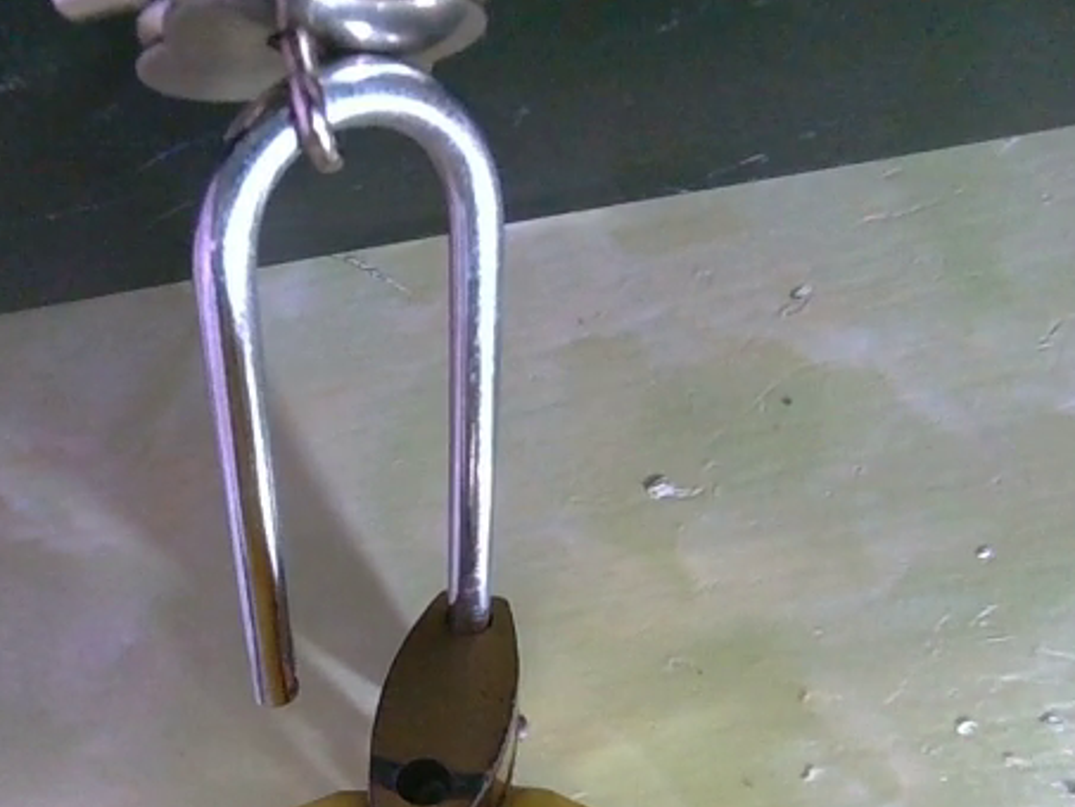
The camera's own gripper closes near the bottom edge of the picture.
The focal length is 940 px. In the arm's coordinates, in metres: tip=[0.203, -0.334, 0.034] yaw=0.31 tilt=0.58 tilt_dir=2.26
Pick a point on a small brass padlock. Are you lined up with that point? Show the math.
Small brass padlock: at (444, 687)
Where the gripper would land: (437, 786)
Offset right in the picture ≈ 0.001 m
Offset up in the picture ≈ 0.011 m
Picture right, in the arm's axes = (cos(yaw), sin(yaw)) = (cos(0.31), sin(0.31)) = (0.952, 0.305)
Picture up, in the arm's axes = (-sin(yaw), cos(yaw)) = (-0.305, 0.952)
Move = offset right × picture right + offset up × picture up = 0.001 × (0.952, 0.305) + 0.011 × (-0.305, 0.952) = (-0.002, 0.011) m
Target = tip + move = (0.203, -0.334) + (-0.002, 0.011) = (0.201, -0.323) m
Distance to move = √((-0.002)² + 0.011²) = 0.011 m
Lined up (within 0.02 m)? 0.011 < 0.02, so yes
